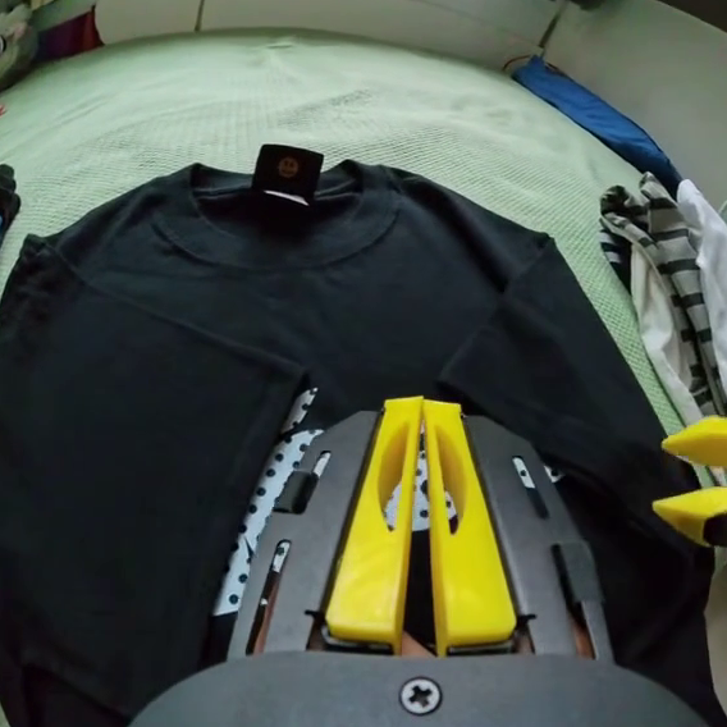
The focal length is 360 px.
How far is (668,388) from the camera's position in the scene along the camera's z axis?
29.3 cm

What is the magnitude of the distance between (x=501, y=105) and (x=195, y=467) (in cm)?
110.1

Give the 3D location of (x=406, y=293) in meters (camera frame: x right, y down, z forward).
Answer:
(0.035, -0.060, 0.304)

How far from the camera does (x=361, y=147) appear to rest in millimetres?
442

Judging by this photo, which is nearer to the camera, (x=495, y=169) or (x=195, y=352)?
(x=195, y=352)

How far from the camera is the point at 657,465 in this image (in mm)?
231

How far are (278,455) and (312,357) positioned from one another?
74 mm

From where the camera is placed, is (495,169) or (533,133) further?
(533,133)

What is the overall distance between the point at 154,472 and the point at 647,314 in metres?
0.49

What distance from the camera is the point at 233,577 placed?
0.17 m

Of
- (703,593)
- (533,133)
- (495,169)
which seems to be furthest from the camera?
(533,133)

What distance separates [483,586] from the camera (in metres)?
0.06

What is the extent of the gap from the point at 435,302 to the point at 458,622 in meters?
0.27

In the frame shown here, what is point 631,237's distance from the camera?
34.8cm

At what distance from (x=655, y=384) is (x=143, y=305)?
48.8 centimetres

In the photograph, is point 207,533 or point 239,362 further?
point 239,362

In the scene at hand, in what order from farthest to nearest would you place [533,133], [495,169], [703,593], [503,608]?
[533,133]
[495,169]
[703,593]
[503,608]

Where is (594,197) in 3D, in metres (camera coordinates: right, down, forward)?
(0.409, -0.329, 0.550)

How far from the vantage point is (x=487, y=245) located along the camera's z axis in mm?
344

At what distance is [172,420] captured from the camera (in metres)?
0.21

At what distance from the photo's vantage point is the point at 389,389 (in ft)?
0.83

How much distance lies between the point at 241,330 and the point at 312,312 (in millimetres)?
56

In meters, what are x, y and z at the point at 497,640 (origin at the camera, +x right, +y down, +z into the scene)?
(0.024, 0.052, 0.051)
